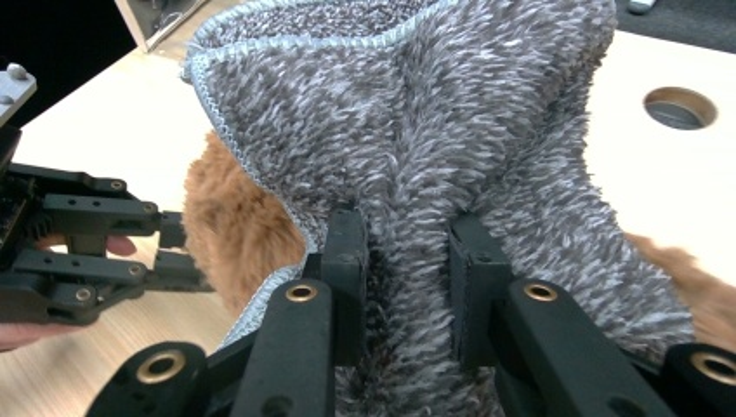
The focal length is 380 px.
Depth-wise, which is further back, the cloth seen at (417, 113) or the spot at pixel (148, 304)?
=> The spot at pixel (148, 304)
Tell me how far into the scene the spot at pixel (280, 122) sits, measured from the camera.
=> 3.8 inches
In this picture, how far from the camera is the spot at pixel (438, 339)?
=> 3.4 inches
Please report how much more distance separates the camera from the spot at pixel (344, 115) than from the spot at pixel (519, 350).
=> 1.2 inches
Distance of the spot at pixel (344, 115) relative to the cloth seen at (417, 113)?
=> 0.7 inches
